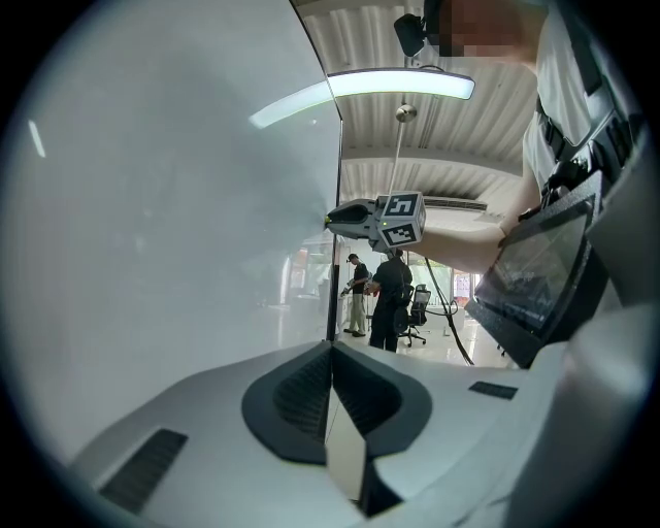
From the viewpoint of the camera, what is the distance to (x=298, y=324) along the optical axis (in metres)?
0.250

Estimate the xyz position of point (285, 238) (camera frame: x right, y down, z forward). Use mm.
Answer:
(-65, -32, 212)

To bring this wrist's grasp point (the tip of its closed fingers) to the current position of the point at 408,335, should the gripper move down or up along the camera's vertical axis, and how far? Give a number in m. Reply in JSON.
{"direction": "down", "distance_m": 1.502}

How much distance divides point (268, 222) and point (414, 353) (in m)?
3.220

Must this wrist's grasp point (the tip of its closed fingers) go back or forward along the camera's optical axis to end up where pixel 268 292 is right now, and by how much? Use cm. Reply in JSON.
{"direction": "forward", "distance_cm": 7.0}

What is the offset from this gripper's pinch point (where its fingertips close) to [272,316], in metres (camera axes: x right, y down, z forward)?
(-0.083, 0.017, 0.077)

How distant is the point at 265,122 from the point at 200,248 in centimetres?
17.3

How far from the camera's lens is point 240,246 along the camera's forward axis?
0.140 m

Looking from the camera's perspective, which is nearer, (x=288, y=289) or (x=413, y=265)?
(x=288, y=289)

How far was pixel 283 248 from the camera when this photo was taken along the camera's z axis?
20.8 cm

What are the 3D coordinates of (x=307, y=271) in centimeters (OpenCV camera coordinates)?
(-4.3, 1.9, 28.2)

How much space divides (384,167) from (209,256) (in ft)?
9.483

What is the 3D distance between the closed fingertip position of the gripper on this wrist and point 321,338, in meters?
0.273

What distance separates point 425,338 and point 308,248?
3.821 metres

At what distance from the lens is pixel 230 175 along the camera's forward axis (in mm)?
119

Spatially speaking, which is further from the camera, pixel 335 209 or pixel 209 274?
pixel 335 209

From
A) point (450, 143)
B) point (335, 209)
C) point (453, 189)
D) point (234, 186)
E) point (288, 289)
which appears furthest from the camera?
point (453, 189)

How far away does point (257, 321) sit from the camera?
160mm

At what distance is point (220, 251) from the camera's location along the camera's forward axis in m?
0.118

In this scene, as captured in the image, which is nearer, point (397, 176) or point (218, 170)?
point (218, 170)

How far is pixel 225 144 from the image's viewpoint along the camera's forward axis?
0.349 ft

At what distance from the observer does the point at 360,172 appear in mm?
2541

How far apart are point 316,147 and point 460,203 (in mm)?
3637

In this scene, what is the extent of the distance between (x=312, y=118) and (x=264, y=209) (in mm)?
280

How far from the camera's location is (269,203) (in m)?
0.177

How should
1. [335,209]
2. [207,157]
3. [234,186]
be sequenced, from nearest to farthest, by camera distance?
[207,157] < [234,186] < [335,209]

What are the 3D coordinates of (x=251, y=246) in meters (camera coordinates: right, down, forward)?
(-0.084, -0.015, 0.153)
